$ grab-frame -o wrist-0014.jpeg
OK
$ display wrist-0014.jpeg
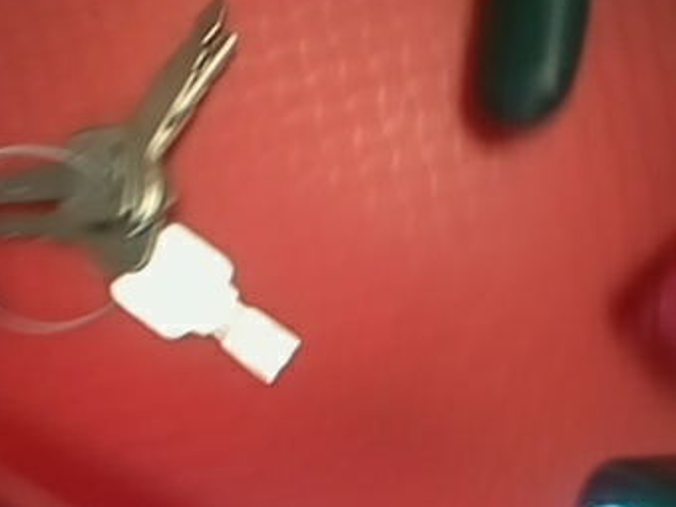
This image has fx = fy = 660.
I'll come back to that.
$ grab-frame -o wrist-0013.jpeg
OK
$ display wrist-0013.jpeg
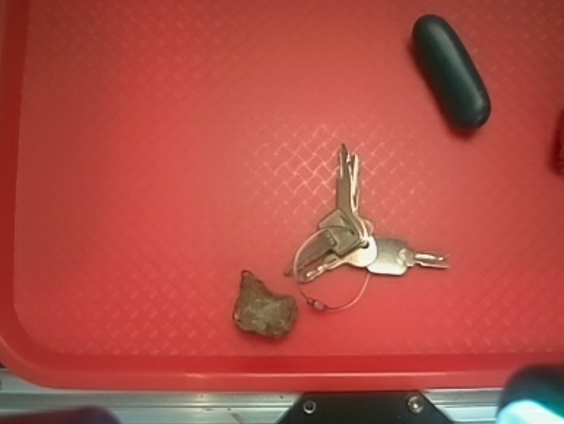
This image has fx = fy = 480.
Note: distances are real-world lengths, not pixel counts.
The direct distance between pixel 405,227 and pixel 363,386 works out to 10 cm.
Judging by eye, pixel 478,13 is 31 cm from the camera.
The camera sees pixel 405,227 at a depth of 29 cm.
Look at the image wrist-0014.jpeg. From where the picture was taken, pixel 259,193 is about 18 cm away.
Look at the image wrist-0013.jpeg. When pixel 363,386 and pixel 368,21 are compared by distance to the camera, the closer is pixel 363,386.
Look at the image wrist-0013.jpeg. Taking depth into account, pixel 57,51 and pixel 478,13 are 27 cm apart.
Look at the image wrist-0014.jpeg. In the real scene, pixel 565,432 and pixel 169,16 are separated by 16 cm, point to point.
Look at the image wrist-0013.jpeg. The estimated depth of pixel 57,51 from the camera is 32 cm.
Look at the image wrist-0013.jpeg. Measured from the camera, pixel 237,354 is 28 cm away.
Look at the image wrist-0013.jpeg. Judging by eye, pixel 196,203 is 30 cm from the camera.
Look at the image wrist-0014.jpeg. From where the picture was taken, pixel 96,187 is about 18 cm away.
